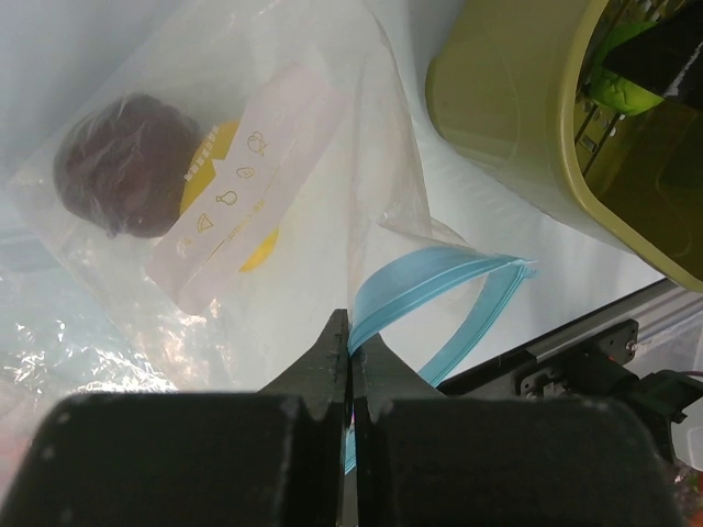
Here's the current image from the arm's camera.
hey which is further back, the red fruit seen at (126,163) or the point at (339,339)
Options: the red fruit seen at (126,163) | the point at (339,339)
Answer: the red fruit seen at (126,163)
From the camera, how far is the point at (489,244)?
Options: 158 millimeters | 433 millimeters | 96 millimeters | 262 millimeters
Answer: 433 millimeters
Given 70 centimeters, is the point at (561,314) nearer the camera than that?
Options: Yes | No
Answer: Yes
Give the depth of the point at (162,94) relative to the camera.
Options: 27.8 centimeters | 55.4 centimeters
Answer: 27.8 centimeters
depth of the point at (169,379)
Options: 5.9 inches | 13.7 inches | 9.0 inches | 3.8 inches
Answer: 13.7 inches
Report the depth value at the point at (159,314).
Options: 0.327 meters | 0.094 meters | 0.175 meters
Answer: 0.327 meters
